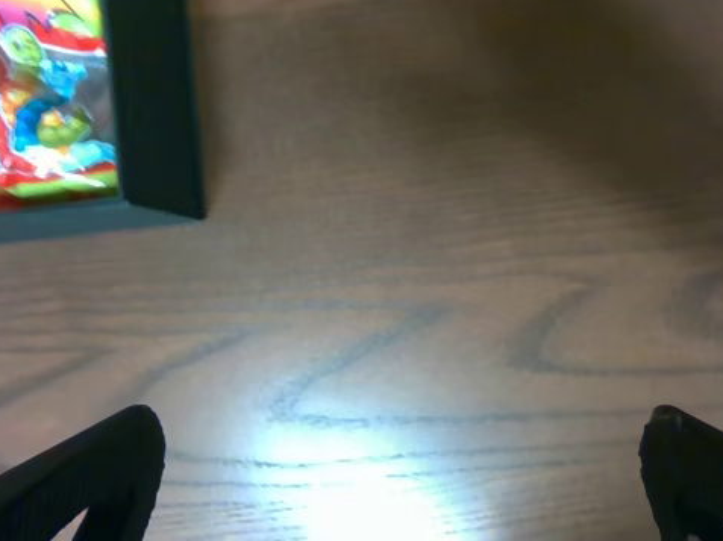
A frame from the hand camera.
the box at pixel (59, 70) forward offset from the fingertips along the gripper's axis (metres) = 0.157
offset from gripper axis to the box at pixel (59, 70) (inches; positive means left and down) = [5.9, -2.4]
